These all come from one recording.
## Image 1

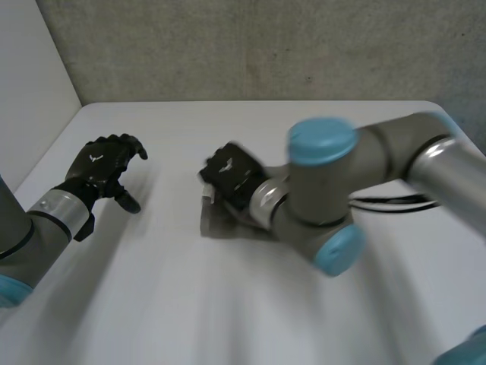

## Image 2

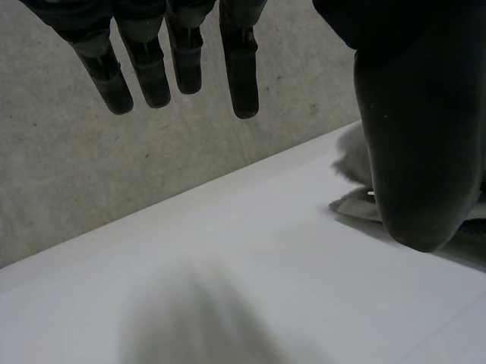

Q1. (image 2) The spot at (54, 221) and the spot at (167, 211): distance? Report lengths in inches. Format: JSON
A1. {"answer_in": 8.6}

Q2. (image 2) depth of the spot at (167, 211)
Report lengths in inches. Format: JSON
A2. {"answer_in": 21.9}

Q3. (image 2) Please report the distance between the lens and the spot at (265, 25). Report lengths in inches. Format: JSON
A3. {"answer_in": 26.2}

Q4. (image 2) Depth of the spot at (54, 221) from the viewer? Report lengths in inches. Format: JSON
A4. {"answer_in": 22.2}

